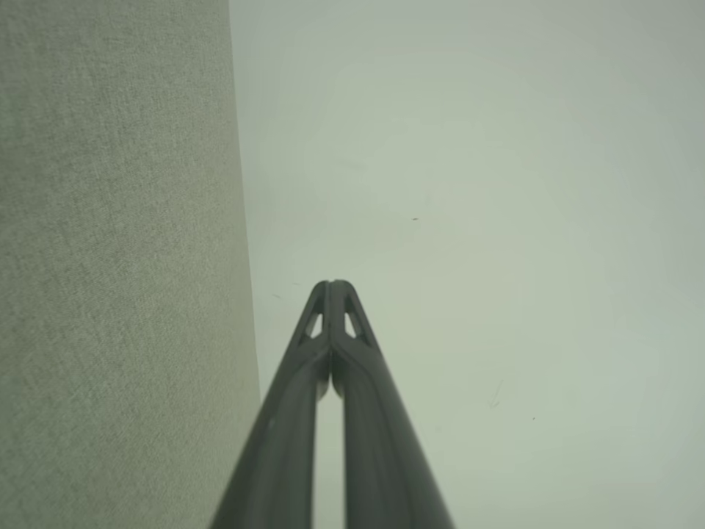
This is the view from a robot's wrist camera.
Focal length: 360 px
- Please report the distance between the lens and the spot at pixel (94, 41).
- 134 millimetres
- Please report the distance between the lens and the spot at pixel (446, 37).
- 474 millimetres
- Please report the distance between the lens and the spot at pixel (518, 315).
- 689 millimetres
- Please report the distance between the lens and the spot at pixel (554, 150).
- 551 millimetres
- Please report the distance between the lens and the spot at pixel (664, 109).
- 518 millimetres
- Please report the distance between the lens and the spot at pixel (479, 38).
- 475 millimetres
